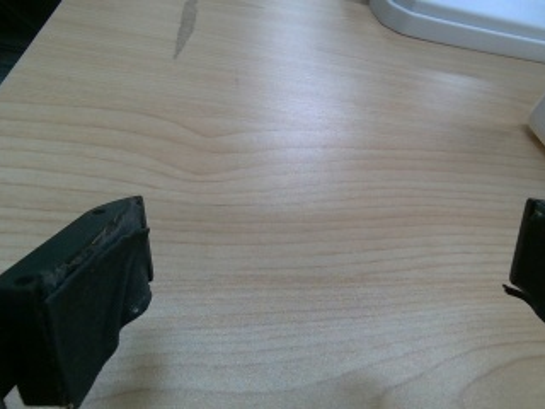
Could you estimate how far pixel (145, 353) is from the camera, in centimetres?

10.5 cm.

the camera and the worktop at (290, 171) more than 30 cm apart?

No.

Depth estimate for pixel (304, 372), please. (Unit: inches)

4.3 in.

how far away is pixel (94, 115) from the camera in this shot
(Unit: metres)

0.167 m.

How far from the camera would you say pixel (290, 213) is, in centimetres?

15.0 cm.

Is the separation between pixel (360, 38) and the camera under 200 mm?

No.

